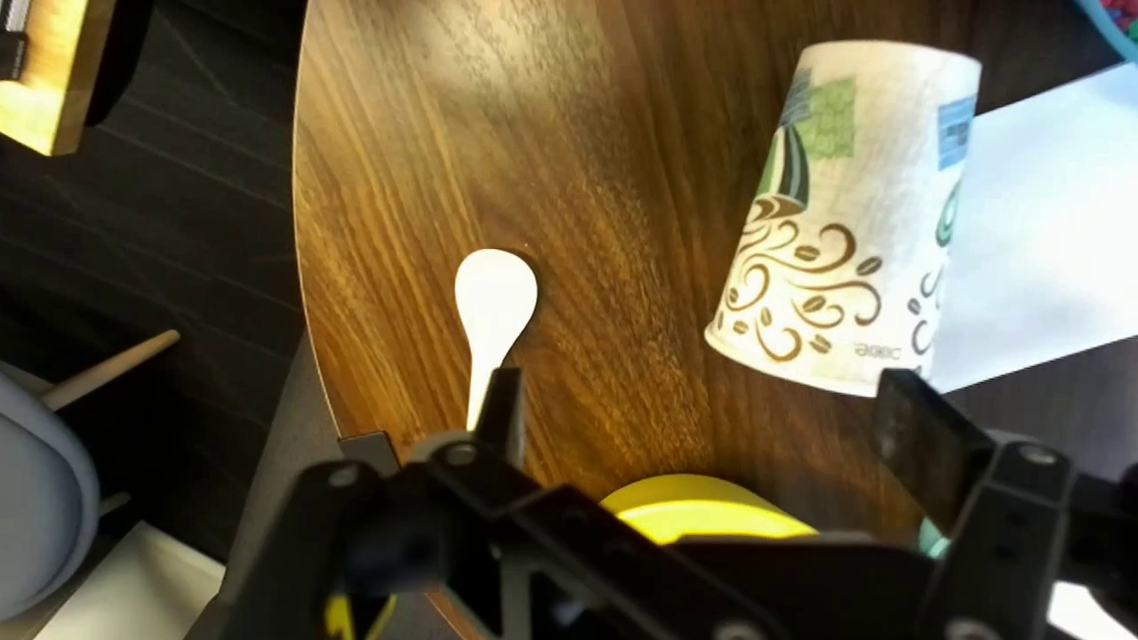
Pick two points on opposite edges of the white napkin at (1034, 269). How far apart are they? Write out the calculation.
Actual size ≈ 12.1 cm
Edge pixels: (1034, 96), (1034, 364)
Apparent size = 364 - 96 = 268 px
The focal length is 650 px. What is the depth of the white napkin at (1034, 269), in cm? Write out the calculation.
Depth = focal length · actual size / apparent size = 650 · 12.1 / 268 = 29.3 cm
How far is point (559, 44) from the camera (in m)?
0.268
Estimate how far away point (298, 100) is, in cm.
28.2
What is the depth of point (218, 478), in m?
1.669
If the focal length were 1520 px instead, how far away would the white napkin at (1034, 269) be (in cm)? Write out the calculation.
Depth = focal length · actual size / apparent size = 1520 · 12.1 / 268 = 68.6 cm
